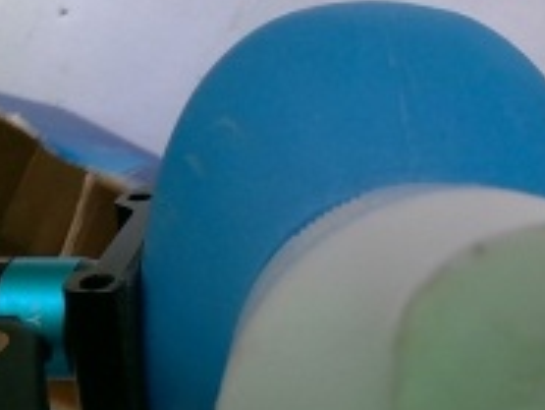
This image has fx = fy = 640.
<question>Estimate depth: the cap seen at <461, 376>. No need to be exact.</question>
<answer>0.05 m</answer>
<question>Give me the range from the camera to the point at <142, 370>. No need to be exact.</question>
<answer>0.09 m</answer>
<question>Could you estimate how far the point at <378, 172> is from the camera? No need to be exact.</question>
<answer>0.07 m</answer>
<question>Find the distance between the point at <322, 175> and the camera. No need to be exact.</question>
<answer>0.07 m</answer>
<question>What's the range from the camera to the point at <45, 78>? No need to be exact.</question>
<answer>0.43 m</answer>
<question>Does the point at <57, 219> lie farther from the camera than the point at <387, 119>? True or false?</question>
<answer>True</answer>
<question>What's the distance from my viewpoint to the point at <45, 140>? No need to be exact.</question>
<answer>0.26 m</answer>
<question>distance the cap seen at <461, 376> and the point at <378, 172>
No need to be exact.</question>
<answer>0.03 m</answer>
